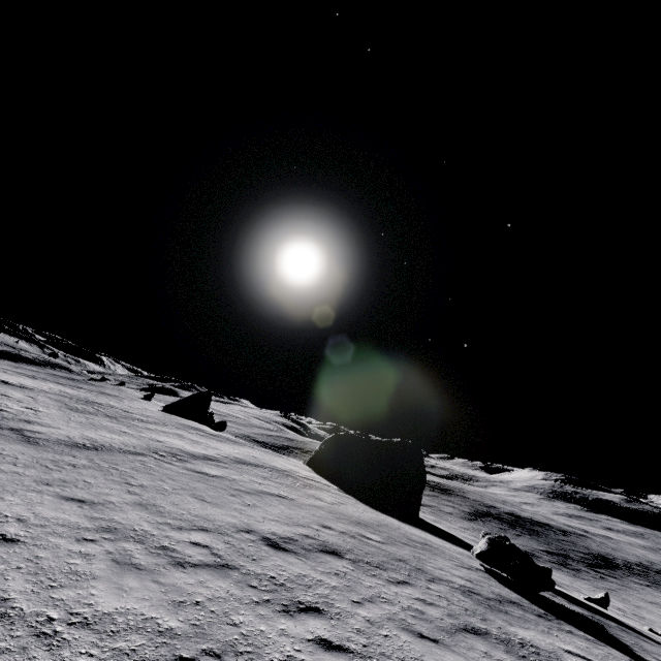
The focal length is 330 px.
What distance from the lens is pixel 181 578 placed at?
247 inches

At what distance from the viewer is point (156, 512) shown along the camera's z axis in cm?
946

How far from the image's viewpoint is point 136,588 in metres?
5.61

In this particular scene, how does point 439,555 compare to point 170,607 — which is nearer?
point 170,607

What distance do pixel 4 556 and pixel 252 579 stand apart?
14.2 ft

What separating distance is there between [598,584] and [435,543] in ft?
150

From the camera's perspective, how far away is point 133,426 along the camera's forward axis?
88.2ft

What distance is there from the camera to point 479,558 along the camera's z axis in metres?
13.6

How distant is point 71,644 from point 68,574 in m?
1.87

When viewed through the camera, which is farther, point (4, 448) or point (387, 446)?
point (387, 446)

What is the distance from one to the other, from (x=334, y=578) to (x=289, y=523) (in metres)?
4.13

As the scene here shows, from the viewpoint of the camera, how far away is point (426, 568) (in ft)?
36.3

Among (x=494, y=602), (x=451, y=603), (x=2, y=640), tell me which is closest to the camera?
(x=2, y=640)

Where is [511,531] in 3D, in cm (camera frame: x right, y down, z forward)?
(3222, 3571, 5875)

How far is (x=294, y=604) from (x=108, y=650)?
3333 mm

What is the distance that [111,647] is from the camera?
13.8 ft

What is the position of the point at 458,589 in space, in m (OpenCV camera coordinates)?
(3.84, 7.78, 9.94)

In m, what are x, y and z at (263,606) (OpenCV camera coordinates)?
(-1.22, 5.05, 6.04)

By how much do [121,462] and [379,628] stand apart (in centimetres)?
1288

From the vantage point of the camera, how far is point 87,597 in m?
5.04

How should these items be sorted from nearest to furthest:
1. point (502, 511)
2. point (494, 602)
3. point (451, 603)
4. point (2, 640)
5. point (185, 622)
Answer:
point (2, 640) → point (185, 622) → point (451, 603) → point (494, 602) → point (502, 511)

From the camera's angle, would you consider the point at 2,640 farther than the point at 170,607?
No

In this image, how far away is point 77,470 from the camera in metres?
11.7
